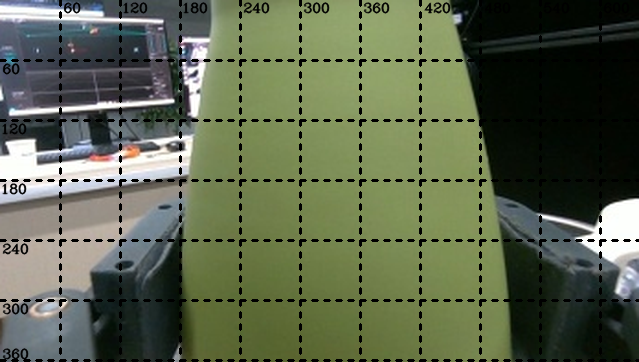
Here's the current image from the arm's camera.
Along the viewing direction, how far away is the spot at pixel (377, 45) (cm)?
6.1 cm
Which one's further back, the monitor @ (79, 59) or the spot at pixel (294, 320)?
The monitor @ (79, 59)
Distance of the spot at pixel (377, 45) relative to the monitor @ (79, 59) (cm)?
174.1 cm
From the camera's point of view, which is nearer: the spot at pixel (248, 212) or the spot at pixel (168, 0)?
The spot at pixel (248, 212)
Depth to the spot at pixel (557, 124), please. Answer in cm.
112.6 cm
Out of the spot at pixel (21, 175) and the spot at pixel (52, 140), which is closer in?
The spot at pixel (21, 175)
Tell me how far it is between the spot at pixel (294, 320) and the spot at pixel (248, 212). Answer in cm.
1.8 cm
